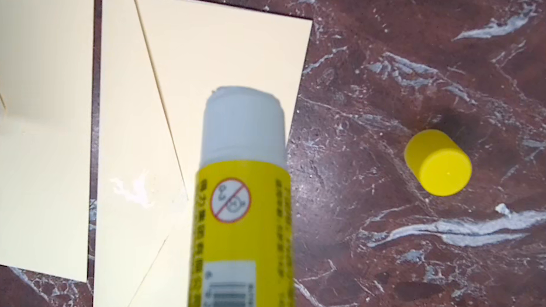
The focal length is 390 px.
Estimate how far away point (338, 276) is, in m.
0.254
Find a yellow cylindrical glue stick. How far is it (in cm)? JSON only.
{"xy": [240, 218], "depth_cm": 8.7}
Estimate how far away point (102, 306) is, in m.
0.278
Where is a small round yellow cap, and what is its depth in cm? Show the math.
Pixel: (438, 164)
Endpoints: (419, 181), (456, 144)
Apparent span = sqrt((456 - 419)^2 + (181 - 144)^2) = 52 px
True span ≈ 2.5 cm
Depth = focal length * true span / apparent span = 390 * 2.5 / 52 = 18.8 cm
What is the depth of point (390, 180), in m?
0.229
